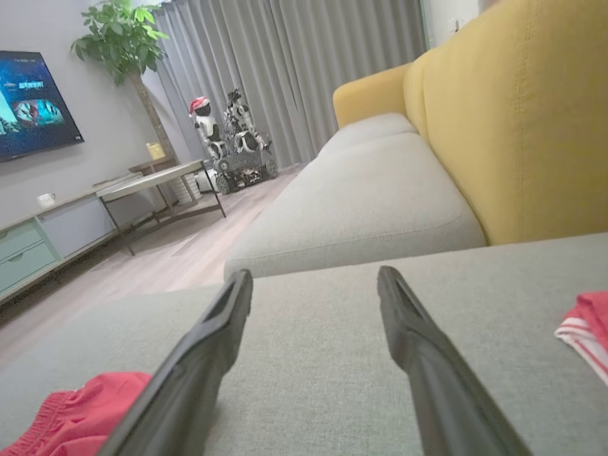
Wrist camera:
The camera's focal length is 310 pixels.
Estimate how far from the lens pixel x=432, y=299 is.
11.9 inches
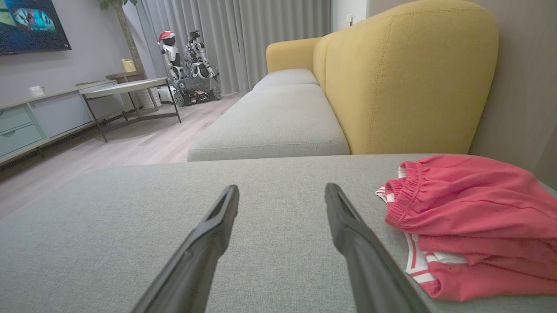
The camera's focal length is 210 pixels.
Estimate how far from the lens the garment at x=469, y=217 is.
8.2 inches
